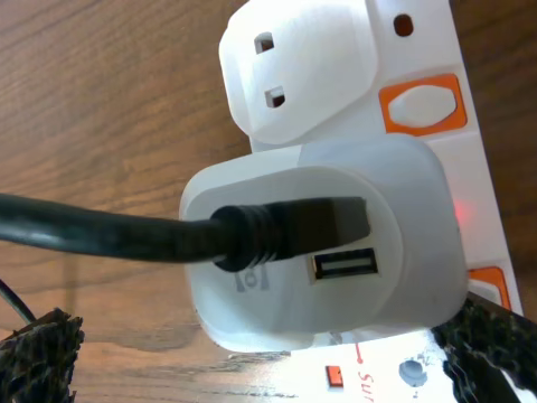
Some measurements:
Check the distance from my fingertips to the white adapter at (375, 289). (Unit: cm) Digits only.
3.9

